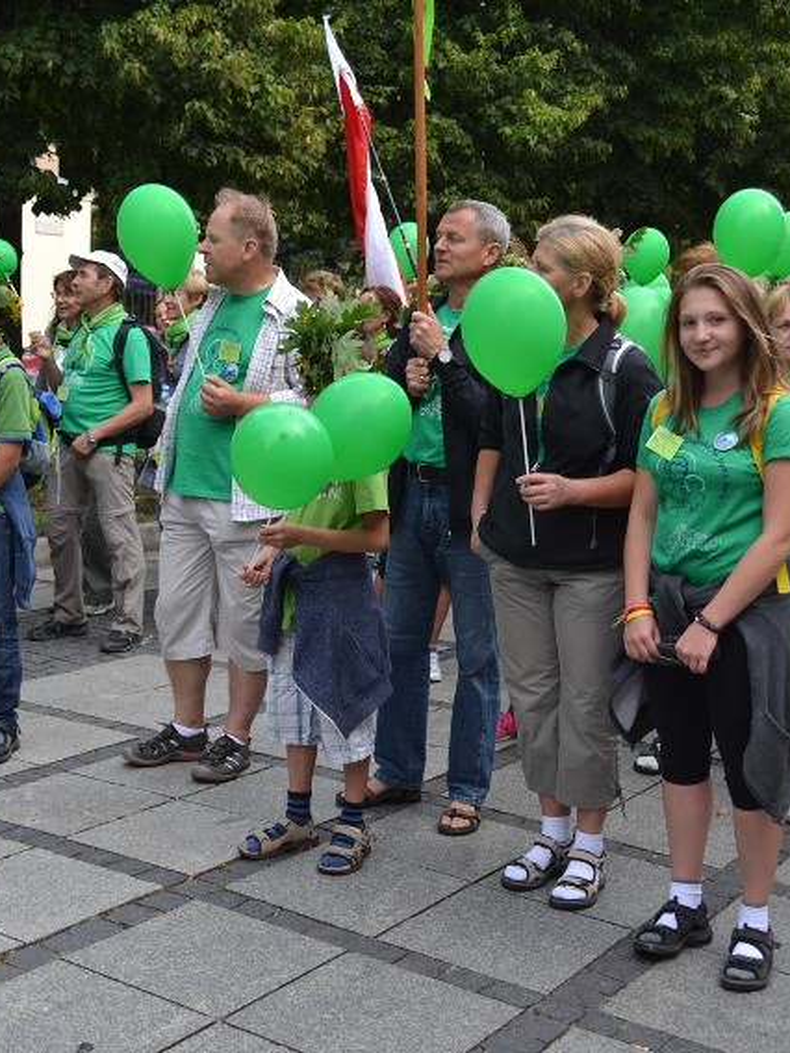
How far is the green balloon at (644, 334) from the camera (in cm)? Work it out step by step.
Edges: (664, 290), (659, 376)
Actual span ≈ 32.8 cm
Apparent span = √((664 − 659)² + (376 − 290)²) = 86 px
Focal length ≈ 1480 px
Distance from the camera = focal length × actual span ÷ apparent span = 1480 × 32.8 ÷ 86 = 564.5 cm
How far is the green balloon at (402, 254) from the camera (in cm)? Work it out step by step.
Edges: (404, 222), (405, 282)
Actual span ≈ 28.8 cm
Apparent span = √((405 − 404)² + (282 − 222)²) = 60 px
Distance from the camera = focal length × actual span ÷ apparent span = 1480 × 28.8 ÷ 60 = 710.4 cm
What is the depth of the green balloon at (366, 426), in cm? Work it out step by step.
Edges: (359, 372), (359, 479)
Actual span ≈ 31.3 cm
Apparent span = 479 − 372 = 107 px
Distance from the camera = focal length × actual span ÷ apparent span = 1480 × 31.3 ÷ 107 = 432.9 cm
